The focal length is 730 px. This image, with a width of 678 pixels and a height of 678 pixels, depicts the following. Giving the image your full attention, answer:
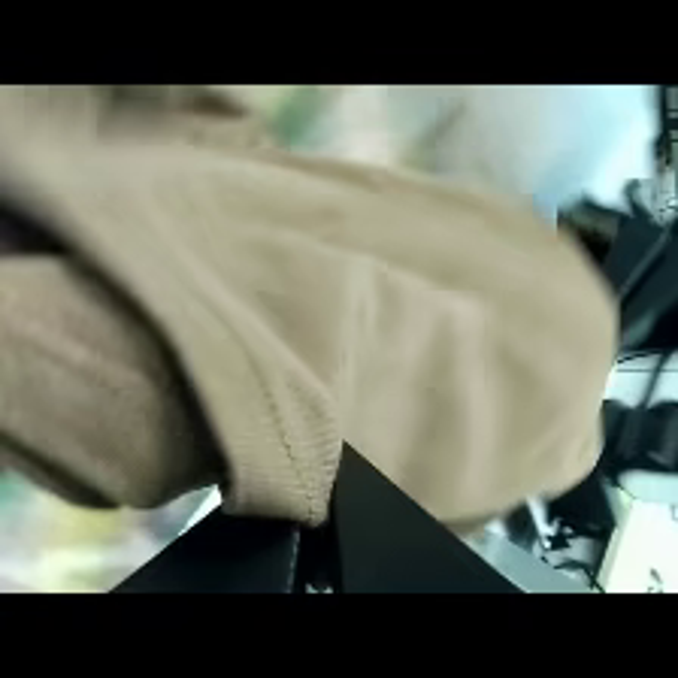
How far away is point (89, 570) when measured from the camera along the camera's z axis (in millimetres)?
357

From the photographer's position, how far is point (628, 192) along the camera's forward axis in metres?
0.96

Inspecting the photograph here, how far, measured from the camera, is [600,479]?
0.71m

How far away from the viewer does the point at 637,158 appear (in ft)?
3.19

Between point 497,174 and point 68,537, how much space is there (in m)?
0.49

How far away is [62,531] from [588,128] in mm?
723

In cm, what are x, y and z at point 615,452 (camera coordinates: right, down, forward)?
(28.8, 9.8, 69.9)

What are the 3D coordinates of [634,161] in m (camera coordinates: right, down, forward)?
(0.423, -0.252, 0.966)

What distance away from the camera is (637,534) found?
0.94 meters

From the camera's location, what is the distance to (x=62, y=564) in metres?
0.35

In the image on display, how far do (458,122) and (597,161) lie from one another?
34.1 cm

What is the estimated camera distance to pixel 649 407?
27.83 inches

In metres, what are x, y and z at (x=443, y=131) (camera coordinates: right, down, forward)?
(0.101, -0.174, 0.577)

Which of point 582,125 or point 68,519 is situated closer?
point 68,519

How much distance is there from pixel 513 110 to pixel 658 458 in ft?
1.14

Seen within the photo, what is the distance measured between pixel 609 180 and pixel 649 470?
39.6cm

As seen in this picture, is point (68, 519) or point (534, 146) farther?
point (534, 146)

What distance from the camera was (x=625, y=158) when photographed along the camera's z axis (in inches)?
36.74

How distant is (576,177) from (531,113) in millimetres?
142

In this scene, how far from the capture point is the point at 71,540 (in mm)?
348
